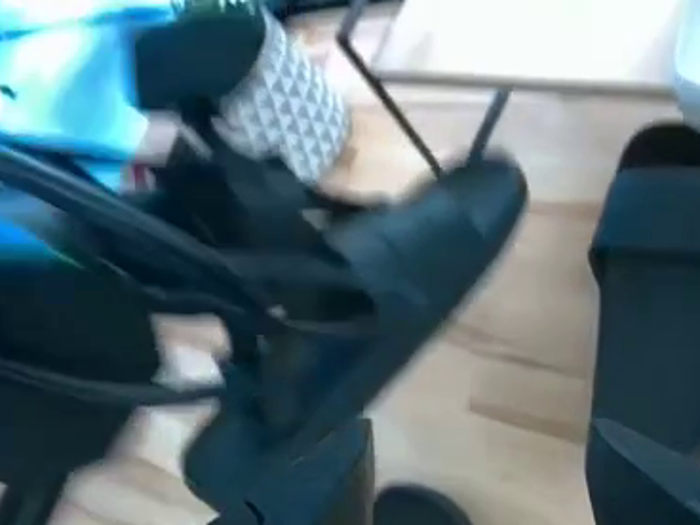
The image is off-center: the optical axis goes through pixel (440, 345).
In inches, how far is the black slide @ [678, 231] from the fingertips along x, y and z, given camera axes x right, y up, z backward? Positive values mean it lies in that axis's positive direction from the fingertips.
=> (5.3, 3.3, -10.2)
